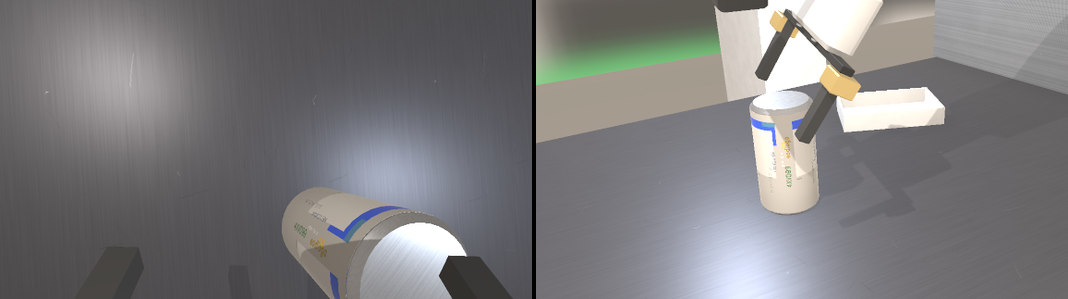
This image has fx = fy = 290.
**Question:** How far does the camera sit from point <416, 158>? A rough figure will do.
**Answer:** 27 cm

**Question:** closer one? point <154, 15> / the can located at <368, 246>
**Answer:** the can located at <368, 246>

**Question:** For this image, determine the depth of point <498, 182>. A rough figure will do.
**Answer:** 29 cm

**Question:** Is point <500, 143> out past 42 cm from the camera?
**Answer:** no

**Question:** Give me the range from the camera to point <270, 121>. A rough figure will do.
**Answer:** 24 cm

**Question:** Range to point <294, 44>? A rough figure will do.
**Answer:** 25 cm

